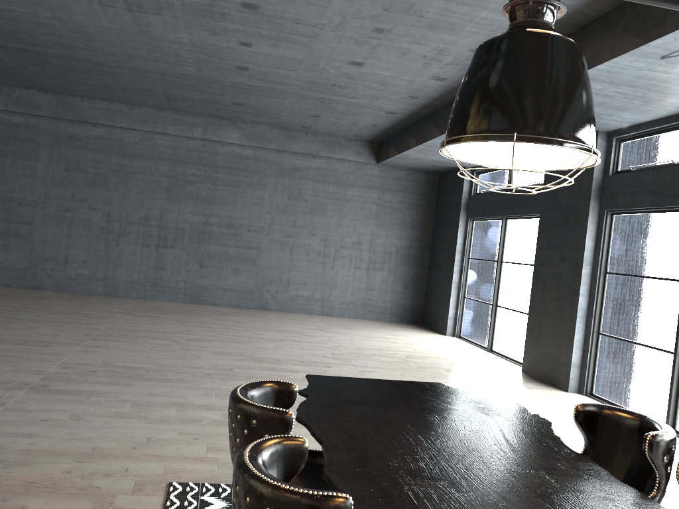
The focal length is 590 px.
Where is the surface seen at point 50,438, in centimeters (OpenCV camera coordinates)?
(-224, 147, 455)

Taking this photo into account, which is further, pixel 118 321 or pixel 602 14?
pixel 118 321

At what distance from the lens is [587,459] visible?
102 inches

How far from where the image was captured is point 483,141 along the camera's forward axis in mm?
2118

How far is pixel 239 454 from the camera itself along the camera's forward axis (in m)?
1.75

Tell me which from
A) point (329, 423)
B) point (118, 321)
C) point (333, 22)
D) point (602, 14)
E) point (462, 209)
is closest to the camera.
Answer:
point (329, 423)

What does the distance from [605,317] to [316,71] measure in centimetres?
554

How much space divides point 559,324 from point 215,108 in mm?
8070

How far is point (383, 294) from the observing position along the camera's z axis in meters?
14.6

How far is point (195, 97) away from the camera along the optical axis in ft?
38.2

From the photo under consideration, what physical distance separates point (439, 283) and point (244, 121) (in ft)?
19.4

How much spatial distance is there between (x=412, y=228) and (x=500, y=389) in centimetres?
692

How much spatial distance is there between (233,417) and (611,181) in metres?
7.58

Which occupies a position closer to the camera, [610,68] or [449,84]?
[610,68]

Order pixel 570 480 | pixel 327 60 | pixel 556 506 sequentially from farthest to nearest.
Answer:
pixel 327 60 > pixel 570 480 > pixel 556 506

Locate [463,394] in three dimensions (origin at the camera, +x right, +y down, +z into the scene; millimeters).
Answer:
(757, 890, 3598)

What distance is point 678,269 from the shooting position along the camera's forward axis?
7.09m

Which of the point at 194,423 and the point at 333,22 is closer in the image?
the point at 194,423

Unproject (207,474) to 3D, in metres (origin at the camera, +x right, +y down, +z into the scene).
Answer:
(-0.94, 1.62, 4.22)

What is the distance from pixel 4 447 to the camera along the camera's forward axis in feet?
14.1

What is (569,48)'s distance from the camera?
7.09ft

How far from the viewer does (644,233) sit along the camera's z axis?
773 centimetres

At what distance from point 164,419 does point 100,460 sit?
3.47ft
